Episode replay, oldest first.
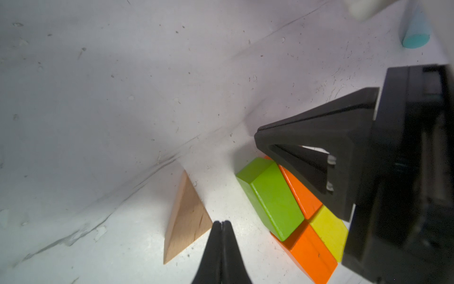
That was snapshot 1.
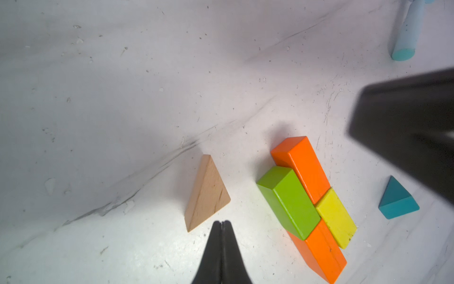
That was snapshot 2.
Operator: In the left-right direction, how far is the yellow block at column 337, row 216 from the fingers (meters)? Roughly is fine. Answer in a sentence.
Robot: My estimate is 0.12 metres to the right.
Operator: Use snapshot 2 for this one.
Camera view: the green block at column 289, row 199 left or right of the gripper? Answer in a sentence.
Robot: It's right for the green block at column 289, row 199.
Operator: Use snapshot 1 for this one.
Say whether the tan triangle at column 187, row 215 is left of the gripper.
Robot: yes
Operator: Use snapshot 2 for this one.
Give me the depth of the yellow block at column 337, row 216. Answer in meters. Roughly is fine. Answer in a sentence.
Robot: The yellow block at column 337, row 216 sits about 0.17 metres away.
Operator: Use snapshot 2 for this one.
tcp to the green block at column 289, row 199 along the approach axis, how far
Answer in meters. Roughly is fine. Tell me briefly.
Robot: Close to 0.05 metres.
